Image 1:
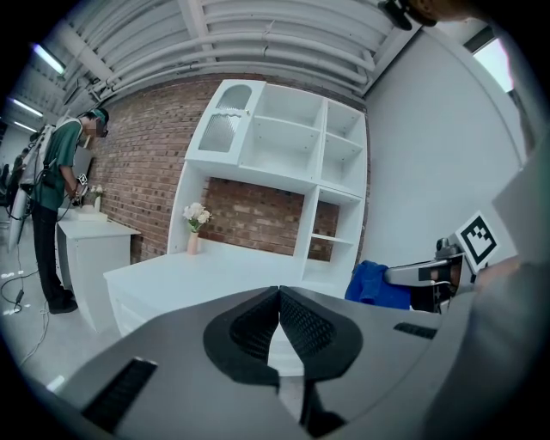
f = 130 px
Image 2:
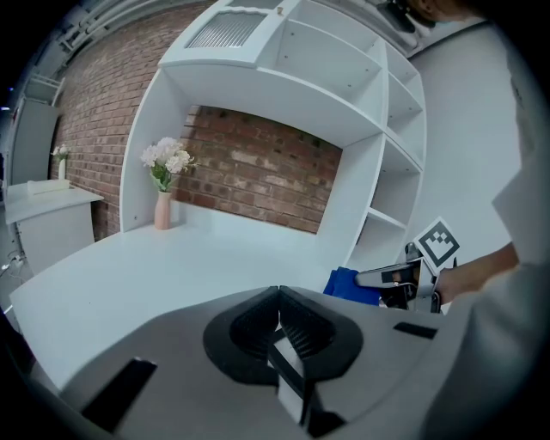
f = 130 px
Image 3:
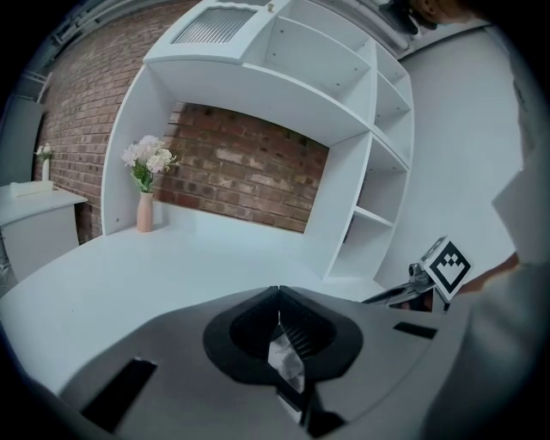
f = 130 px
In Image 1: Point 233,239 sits 0.889 meters from the camera.
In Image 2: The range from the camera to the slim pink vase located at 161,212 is 0.352 meters.
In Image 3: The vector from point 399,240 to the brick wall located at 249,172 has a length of 0.705 meters.
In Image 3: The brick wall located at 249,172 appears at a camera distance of 0.549 meters.
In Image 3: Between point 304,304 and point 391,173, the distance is 0.679 meters.
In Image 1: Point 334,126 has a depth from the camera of 0.853 meters.
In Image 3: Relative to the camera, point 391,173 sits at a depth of 0.456 meters.
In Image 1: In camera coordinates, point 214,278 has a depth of 0.484 meters.
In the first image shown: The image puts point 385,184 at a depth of 0.826 meters.
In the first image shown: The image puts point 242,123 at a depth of 0.579 meters.
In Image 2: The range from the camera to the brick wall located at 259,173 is 0.564 meters.
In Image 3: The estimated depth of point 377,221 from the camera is 0.410 meters.
